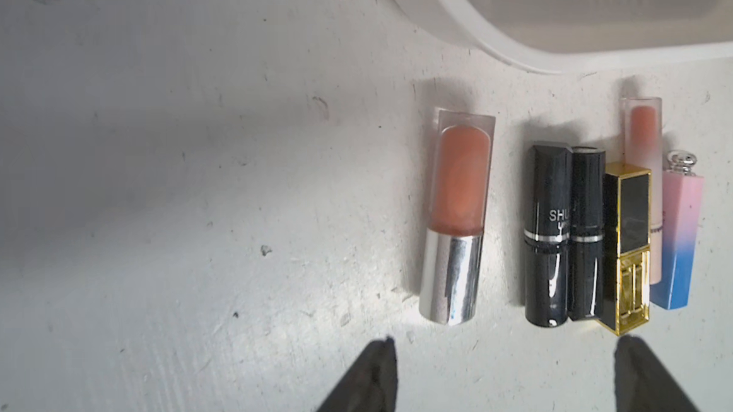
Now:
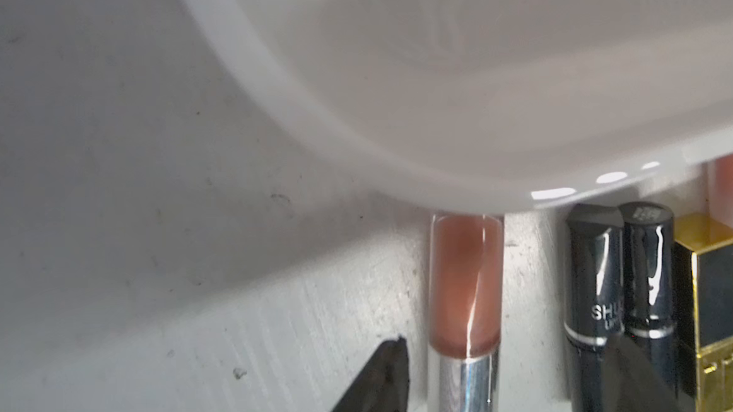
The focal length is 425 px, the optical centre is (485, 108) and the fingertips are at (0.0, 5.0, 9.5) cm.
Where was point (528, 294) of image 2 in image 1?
[498, 211]
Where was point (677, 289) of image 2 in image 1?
[605, 209]
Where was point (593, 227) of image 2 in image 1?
[552, 149]
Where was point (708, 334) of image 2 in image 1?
[626, 242]
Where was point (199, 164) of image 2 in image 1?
[259, 63]
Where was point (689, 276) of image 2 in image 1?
[614, 196]
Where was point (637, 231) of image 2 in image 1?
[580, 157]
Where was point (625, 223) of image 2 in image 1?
[573, 151]
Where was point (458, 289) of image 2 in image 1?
[457, 183]
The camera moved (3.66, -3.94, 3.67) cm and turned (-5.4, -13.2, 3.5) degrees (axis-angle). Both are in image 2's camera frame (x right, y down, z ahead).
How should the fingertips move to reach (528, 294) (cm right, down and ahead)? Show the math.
In image 1: (498, 211)
Lens distortion: small
Corrected for the turn = (498, 211) rotated by (5.4, 13.2, -3.5) degrees = (603, 168)
Shift in y = 168 − 294 = -126 px
Pixels from centre = 168 − 108 = 60 px
Depth = (focal length × move down − pixels from centre × move ahead) / shift = (425 × (-3.94) − 60 × 3.67) / (-126) = (-1674.5 − 220.2) / (-126) = -1894.7 / (-126) = 15.0 cm
Right of the camera ≈ 1.5 cm
Down from the camera ≈ 6.1 cm
From the fingertips = (right, down, depth) − fingertips = (1.5, 6.1, 15.0) − (0.0, 5.0, 9.5) = (1.5, 1.1, 5.5) cm
Is that point where the fingertips would close? no
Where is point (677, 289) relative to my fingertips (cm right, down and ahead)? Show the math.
In image 1: (605, 209)
Lens distortion: small
Corrected for the turn = (605, 209) rotated by (5.4, 13.2, -3.5) degrees = (722, 164)
Shift in y = 164 − 289 = -125 px
Pixels from centre = 164 − 108 = 56 px
Depth = (focal length × move down − pixels from centre × move ahead) / shift = (425 × (-3.94) − 56 × 3.67) / (-125) = (-1674.5 − 205.52) / (-125) = -1880.02 / (-125) = 15.0 cm
Right of the camera ≈ 6.7 cm
Down from the camera ≈ 5.9 cm
From the fingertips = (right, down, depth) − fingertips = (6.7, 5.9, 15.0) − (0.0, 5.0, 9.5) = (6.7, 0.9, 5.5) cm
Is that point where the fingertips would close? no
